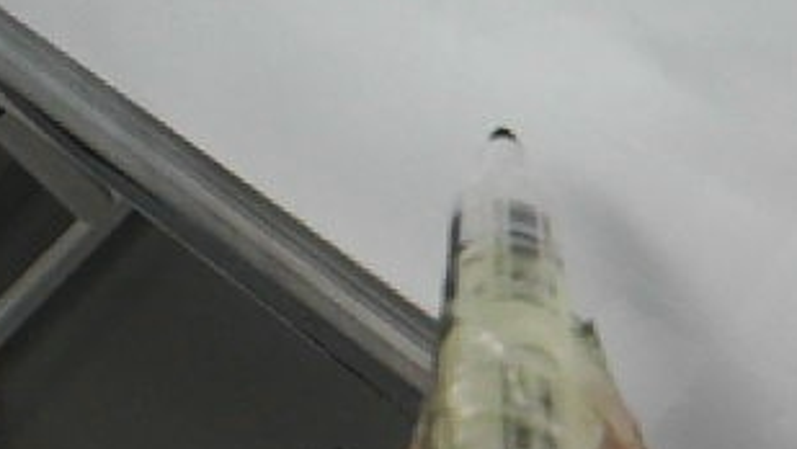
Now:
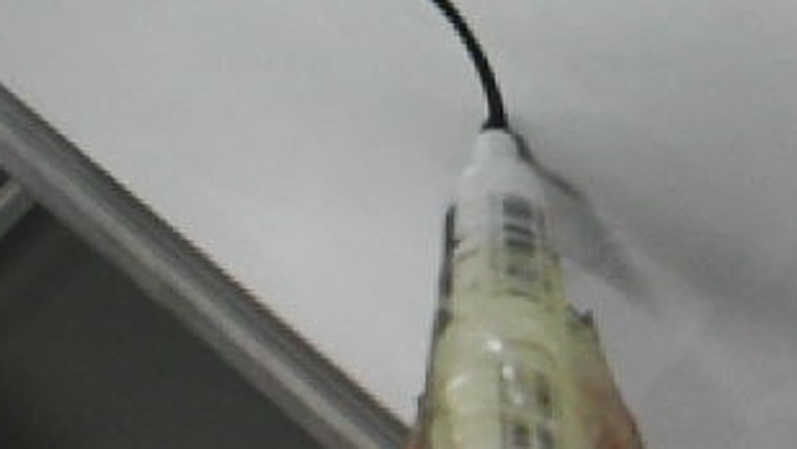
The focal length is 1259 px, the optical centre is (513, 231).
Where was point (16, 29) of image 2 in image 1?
[135, 40]
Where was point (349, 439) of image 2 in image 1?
[430, 370]
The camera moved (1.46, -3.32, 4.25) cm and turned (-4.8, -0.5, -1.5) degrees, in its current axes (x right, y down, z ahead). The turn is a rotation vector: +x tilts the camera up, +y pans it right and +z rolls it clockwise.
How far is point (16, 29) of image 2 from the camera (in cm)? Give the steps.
In image 1: (135, 40)
Lens distortion: small
With the camera's turn undone = (135, 40) rotated by (4.8, 0.5, 1.5) degrees = (147, -79)
Shift in x = 147 - 16 = 131 px
Pixels from centre = 147 - 513 = -366 px
Depth = (focal length * move right - pixels from centre * move ahead) / shift = (1259 * 1.46 - (-366) * 4.25) / 131 = (1838.14 - (-1555.5)) / 131 = 3393.64 / 131 = 25.9 cm
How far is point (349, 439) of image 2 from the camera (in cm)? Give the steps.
In image 1: (430, 370)
Lens distortion: small
With the camera's turn undone = (430, 370) rotated by (4.8, 0.5, 1.5) degrees = (439, 262)
Shift in y = 262 - 439 = -177 px
Pixels from centre = 262 - 231 = 31 px
Depth = (focal length * move down - pixels from centre * move ahead) / shift = (1259 * (-3.32) - 31 * 4.25) / (-177) = (-4179.88 - 131.75) / (-177) = -4311.63 / (-177) = 24.4 cm
